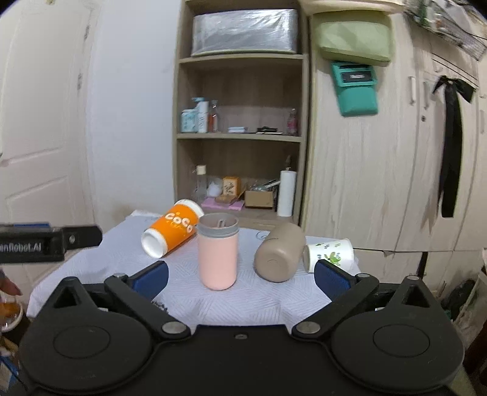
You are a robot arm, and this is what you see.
Measuring horizontal pixel position from the image's left edge, is the pink tumbler nearer to that edge than the white printed paper cup at [337, 252]?
Answer:
yes
Compared with the spot now at the image centre, does the white printed paper cup at [337, 252] slip out of the picture later or earlier when the camera turns right?
Answer:
later
